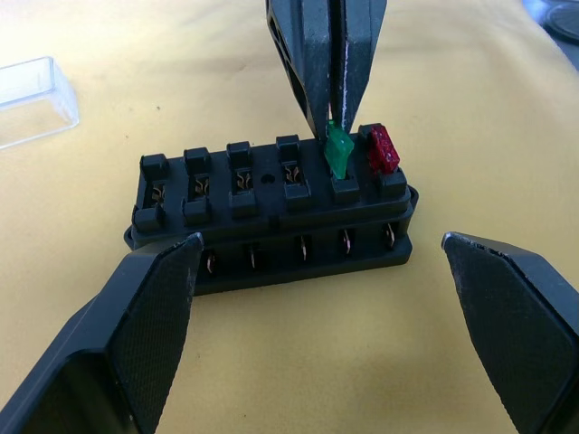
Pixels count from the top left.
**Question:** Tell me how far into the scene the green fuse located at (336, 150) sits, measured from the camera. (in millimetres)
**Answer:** 108 mm

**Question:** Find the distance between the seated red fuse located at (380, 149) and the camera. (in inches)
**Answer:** 4.4 in

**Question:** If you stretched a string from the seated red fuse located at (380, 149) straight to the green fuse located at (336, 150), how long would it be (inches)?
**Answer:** 0.6 in

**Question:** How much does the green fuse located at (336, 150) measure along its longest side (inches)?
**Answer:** 0.6 in

